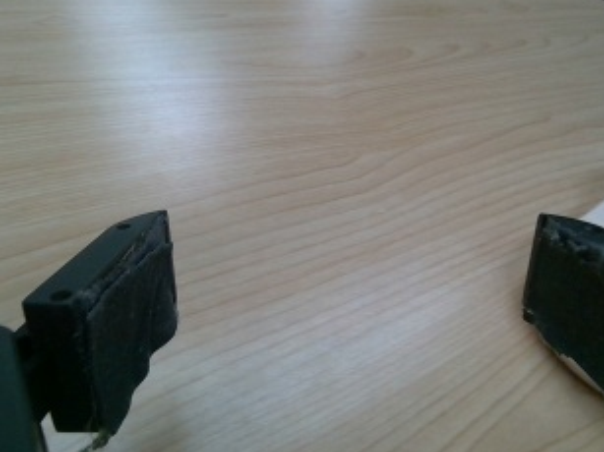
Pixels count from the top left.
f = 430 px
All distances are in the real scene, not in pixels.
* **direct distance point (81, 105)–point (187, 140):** 5.2 cm
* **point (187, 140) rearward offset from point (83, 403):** 12.7 cm
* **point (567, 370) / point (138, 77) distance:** 23.0 cm
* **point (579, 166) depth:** 24.7 cm
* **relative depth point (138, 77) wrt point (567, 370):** 6.6 cm
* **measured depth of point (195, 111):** 20.9 cm
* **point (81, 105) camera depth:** 19.5 cm
